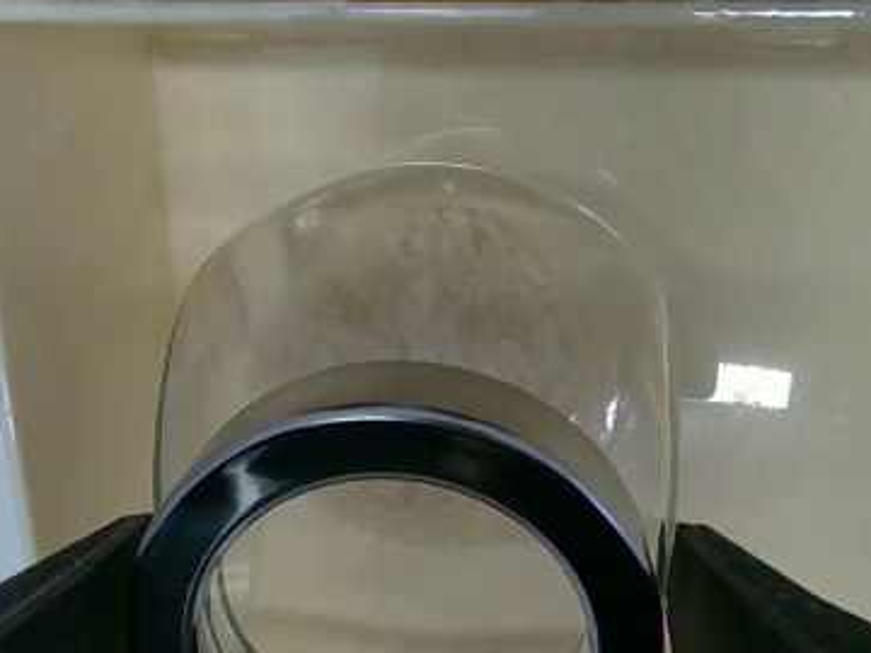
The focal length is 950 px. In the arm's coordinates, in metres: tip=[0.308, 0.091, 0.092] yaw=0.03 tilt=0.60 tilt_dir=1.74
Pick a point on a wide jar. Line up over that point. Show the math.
Wide jar: at (414, 397)
Spot straight below the gripper: (461, 419)
Gap right in the picture ≈ 0.005 m (measured parallel to the ground, though from here the point appears left of the landing spot)
Gap up in the picture ≈ 0.031 m
Picture right, in the arm's axes = (cos(yaw), sin(yaw)) = (cos(0.03), sin(0.03)) = (1.000, 0.030)
Picture up, in the arm's axes = (-sin(yaw), cos(yaw)) = (-0.030, 1.000)
Move = gap right × picture right + gap up × picture up = 0.005 × (1.000, 0.030) + 0.031 × (-0.030, 1.000) = (0.004, 0.031) m
New position = tip + move = (0.308, 0.091) + (0.004, 0.031) = (0.312, 0.122) m
Distance to move = √(0.004² + 0.031²) = 0.031 m
Lined up before moving (within 0.02 m)? 0.031 ≥ 0.02, so no
